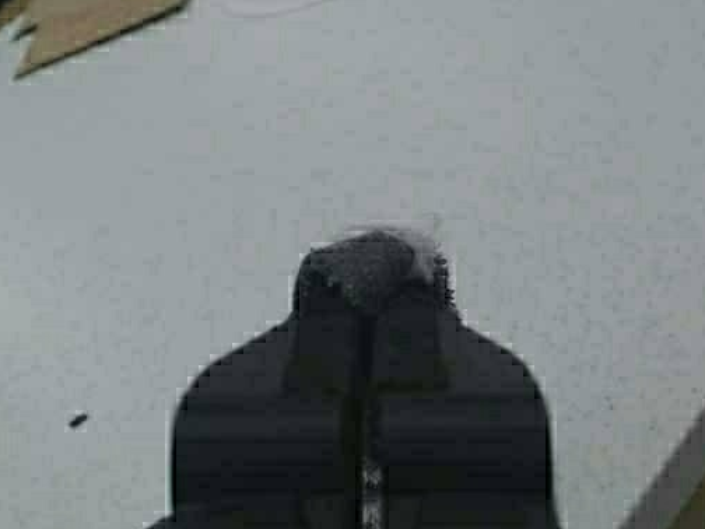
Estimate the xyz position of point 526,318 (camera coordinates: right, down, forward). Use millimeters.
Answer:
(71, 22, 364)

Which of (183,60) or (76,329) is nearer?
(76,329)

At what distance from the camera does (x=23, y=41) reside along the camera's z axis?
907mm

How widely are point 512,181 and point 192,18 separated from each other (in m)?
0.433

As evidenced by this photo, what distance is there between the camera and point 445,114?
500 millimetres

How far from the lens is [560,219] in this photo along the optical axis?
0.399 m

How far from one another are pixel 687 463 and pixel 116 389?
26.7 cm

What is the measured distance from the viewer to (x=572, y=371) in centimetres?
33.5

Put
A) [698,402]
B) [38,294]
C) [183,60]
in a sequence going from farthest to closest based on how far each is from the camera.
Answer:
[183,60] > [38,294] > [698,402]

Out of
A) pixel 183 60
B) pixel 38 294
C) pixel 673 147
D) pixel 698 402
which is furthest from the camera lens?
pixel 183 60

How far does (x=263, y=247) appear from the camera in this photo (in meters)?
0.479

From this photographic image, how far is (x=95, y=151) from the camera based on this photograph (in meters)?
0.651

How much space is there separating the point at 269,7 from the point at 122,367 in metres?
0.366

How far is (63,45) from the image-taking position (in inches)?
32.48

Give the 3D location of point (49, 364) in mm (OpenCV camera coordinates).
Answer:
(-158, 52, 481)

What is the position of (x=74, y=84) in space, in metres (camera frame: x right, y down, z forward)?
(-0.234, -0.152, 0.768)

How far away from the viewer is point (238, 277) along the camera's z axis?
0.468 m

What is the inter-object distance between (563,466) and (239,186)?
0.289m

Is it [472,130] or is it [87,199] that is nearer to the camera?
[472,130]

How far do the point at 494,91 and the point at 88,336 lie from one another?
0.256m

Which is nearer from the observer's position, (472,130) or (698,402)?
(698,402)

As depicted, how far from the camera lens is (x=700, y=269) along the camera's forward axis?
345 millimetres

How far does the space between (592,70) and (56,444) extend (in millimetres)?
328
